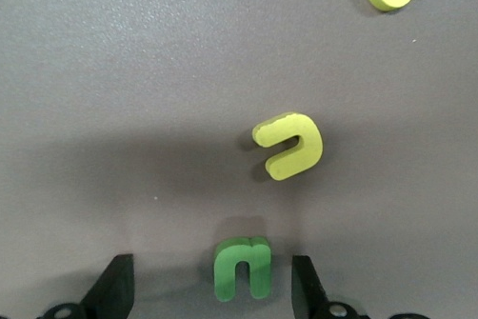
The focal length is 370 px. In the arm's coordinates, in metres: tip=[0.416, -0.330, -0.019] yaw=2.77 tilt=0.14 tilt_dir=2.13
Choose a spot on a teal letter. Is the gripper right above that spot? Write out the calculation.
Teal letter: pixel (235, 250)
Spot straight below the gripper: (212, 271)
Offset right in the picture ≈ 0.009 m
Offset up in the picture ≈ 0.018 m
Picture right, in the arm's axes = (cos(yaw), sin(yaw)) = (cos(2.77), sin(2.77)) = (-0.932, 0.363)
Picture up, in the arm's axes = (-sin(yaw), cos(yaw)) = (-0.363, -0.932)
Move = offset right × picture right + offset up × picture up = 0.009 × (-0.932, 0.363) + 0.018 × (-0.363, -0.932) = (-0.015, -0.014) m
New position = tip + move = (0.416, -0.330) + (-0.015, -0.014) = (0.401, -0.344) m
Distance to move = √((-0.015)² + (-0.014)²) = 0.021 m
Lined up (within 0.02 m)? 0.021 ≥ 0.02, so no
